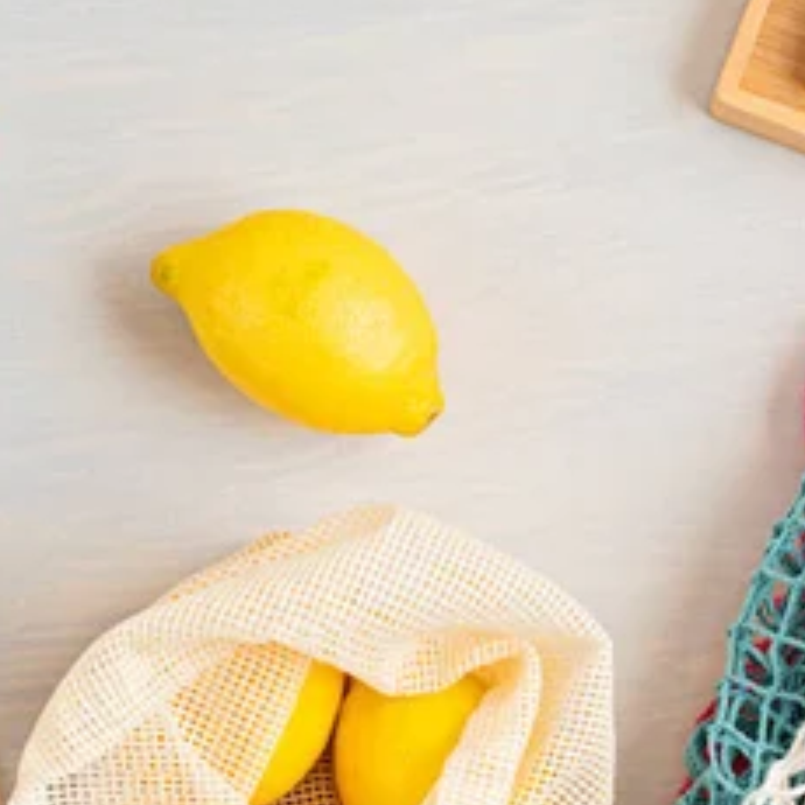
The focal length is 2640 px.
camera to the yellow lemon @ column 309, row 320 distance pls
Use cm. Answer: 73.2cm
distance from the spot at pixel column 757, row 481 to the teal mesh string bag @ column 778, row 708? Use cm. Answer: 7.6cm
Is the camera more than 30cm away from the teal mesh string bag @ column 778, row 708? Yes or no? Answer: Yes
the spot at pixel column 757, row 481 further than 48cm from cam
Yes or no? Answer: Yes
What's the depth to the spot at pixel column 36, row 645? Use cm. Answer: 78.0cm
